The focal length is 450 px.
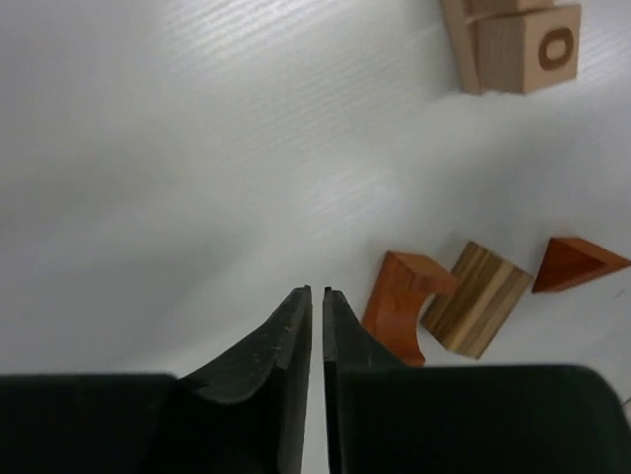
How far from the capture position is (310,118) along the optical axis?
201mm

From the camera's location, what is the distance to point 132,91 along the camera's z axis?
0.569 ft

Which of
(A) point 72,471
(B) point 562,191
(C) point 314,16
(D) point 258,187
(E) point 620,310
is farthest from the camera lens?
(E) point 620,310

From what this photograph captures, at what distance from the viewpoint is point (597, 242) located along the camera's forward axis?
30.2 centimetres

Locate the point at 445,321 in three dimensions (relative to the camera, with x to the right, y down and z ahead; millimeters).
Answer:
(75, 49, 257)

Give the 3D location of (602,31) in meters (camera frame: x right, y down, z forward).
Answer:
(0.156, -0.112, 0.236)

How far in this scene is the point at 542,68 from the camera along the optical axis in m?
0.181

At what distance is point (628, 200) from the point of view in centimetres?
29.7

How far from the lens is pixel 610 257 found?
263 millimetres

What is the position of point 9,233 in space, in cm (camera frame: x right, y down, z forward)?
(-11.8, -0.1, 17.8)

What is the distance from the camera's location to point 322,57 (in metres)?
0.193

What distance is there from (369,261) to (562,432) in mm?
212

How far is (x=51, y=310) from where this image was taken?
195 mm

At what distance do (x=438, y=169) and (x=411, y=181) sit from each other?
17 millimetres

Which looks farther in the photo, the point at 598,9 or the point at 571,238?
the point at 571,238

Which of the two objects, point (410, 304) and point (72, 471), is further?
point (410, 304)

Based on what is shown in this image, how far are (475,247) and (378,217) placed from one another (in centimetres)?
6.7

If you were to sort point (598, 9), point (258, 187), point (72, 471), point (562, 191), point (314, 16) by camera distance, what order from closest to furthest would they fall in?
point (72, 471)
point (314, 16)
point (258, 187)
point (598, 9)
point (562, 191)

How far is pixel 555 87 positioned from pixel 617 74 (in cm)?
4.6

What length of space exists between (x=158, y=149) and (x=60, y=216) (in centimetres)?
4.7

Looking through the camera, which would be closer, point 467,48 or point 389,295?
point 467,48

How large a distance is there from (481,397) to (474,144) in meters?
0.224

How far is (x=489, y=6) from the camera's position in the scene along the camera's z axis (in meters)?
0.180
